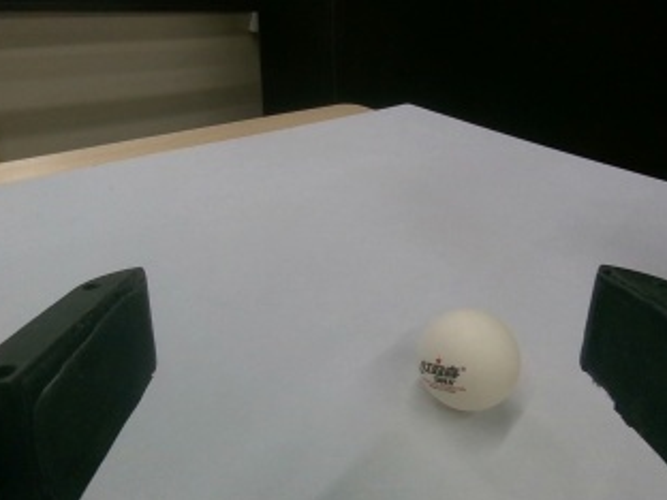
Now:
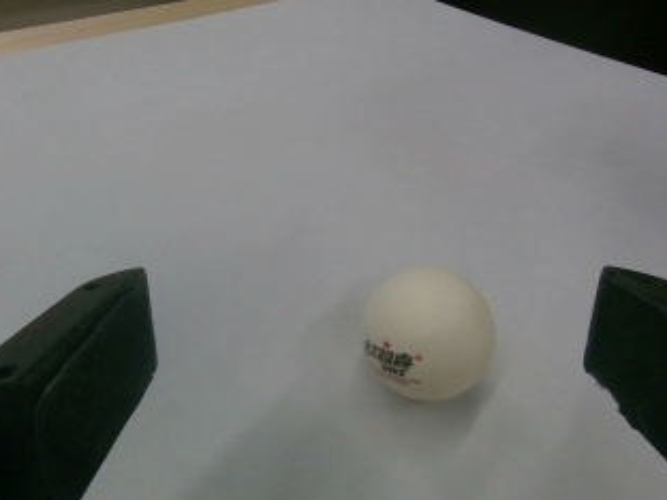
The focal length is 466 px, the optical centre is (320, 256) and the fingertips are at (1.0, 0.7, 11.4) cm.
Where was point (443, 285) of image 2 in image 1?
[480, 319]
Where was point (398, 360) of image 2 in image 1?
[448, 371]
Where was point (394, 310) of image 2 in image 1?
[443, 335]
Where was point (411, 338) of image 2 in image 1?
[457, 354]
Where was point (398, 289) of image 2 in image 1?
[445, 320]
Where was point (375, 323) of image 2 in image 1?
[427, 348]
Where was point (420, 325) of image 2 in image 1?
[464, 345]
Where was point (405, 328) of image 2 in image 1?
[452, 347]
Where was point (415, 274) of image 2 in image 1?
[457, 312]
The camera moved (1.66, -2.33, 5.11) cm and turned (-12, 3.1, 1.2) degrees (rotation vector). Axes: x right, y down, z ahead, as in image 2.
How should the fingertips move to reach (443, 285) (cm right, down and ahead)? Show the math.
Same point in image 1: (480, 319)
Lens distortion: small
Without the rotation = (480, 319) rotated by (12, -3.1, -1.2) degrees = (452, 218)
Parallax in y = 218 − 285 = -67 px
Pixels from centre = 218 − 256 = -38 px
Depth = (focal length × move down − pixels from centre × move ahead) / parallax = (466 × (-2.33) − (-38) × 5.11) / (-67) = (-1085.78 − (-194.18)) / (-67) = -891.6 / (-67) = 13.3 cm
Right of the camera = (x − centre x) × depth / focal length = (443 − 320) × 13.3 / 466 = 3.5 cm
Down from the camera = (y − centre y) × depth / focal length = (285 − 256) × 13.3 / 466 = 0.8 cm
From the fingertips = (right, down, depth) − fingertips = (3.5, 0.8, 13.3) − (1.0, 0.7, 11.4) = (2.5, 0.1, 1.9) cm
Between the fingers? no
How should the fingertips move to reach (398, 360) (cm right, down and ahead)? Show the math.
Same point in image 1: (448, 371)
Lens distortion: small
Without the rotation = (448, 371) rotated by (12, -3.1, -1.2) degrees = (419, 268)
Parallax in y = 268 − 360 = -92 px
Pixels from centre = 268 − 256 = 12 px
Depth = (focal length × move down − pixels from centre × move ahead) / parallax = (466 × (-2.33) − 12 × 5.11) / (-92) = (-1085.78 − 61.32) / (-92) = -1147.1 / (-92) = 12.5 cm
Right of the camera = (x − centre x) × depth / focal length = (398 − 320) × 12.5 / 466 = 2.1 cm
Down from the camera = (y − centre y) × depth / focal length = (360 − 256) × 12.5 / 466 = 2.8 cm
From the fingertips = (right, down, depth) − fingertips = (2.1, 2.8, 12.5) − (1.0, 0.7, 11.4) = (1.1, 2.1, 1.1) cm
Between the fingers? no
